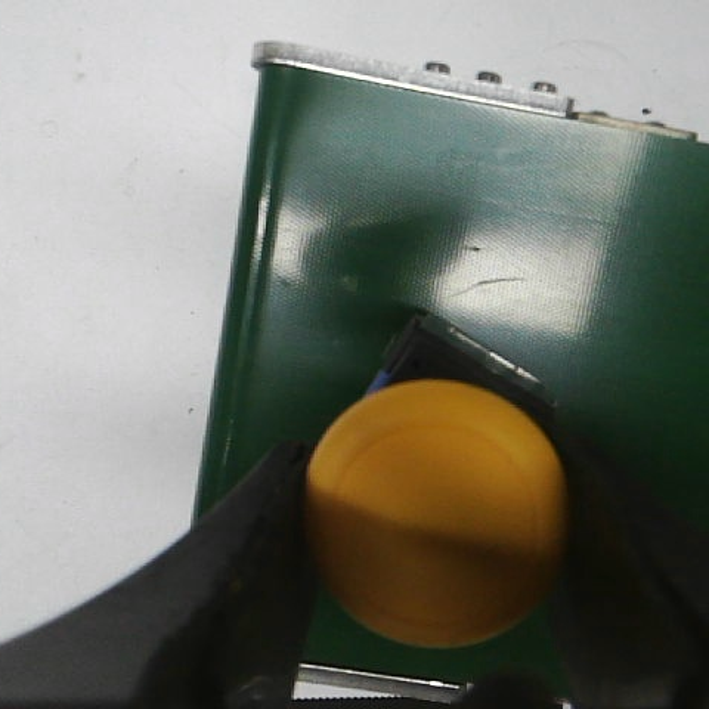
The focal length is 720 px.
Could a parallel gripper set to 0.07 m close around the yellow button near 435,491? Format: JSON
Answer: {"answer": true}
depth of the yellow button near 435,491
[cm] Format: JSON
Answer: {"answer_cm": 10.7}
